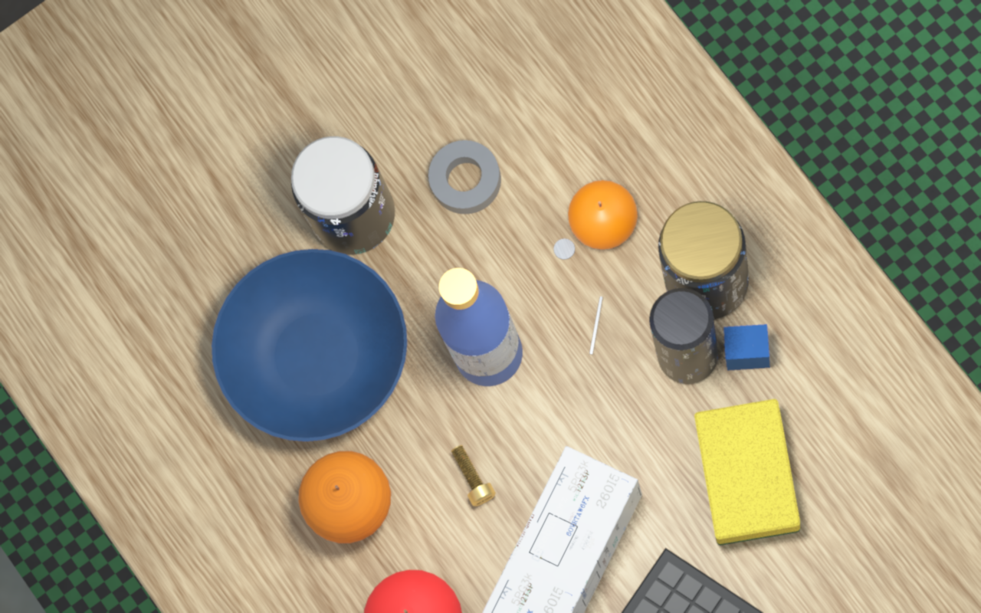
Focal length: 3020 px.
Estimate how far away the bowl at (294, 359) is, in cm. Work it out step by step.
True size ~ 17.1 cm
Opposite edges: (240, 414), (379, 275)
Size in pixels = sqrt((379 - 240)**2 + (414 - 275)**2) = 197 px
Depth = focal length * true size / size in pixels = 3020 * 17.1 / 197 = 262.1 cm
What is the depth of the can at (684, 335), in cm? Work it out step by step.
True size ~ 5.2 cm
Opposite edges: (653, 341), (715, 330)
Size in pixels = sqrt((715 - 653)**2 + (341 - 330)**2) = 63 px
Depth = focal length * true size / size in pixels = 3020 * 5.2 / 63 = 249.3 cm
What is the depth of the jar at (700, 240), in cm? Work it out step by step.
True size ~ 8.7 cm
Opposite edges: (697, 202), (707, 301)
Size in pixels = sqrt((707 - 697)**2 + (301 - 202)**2) = 100 px
Depth = focal length * true size / size in pixels = 3020 * 8.7 / 100 = 262.7 cm
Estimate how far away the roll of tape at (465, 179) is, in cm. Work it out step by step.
True size ~ 6.7 cm
Opposite edges: (448, 144), (481, 209)
Size in pixels = sqrt((481 - 448)**2 + (209 - 144)**2) = 73 px
Depth = focal length * true size / size in pixels = 3020 * 6.7 / 73 = 277.2 cm
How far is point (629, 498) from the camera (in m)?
2.533
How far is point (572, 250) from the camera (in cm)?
265.4
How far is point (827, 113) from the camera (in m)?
3.304
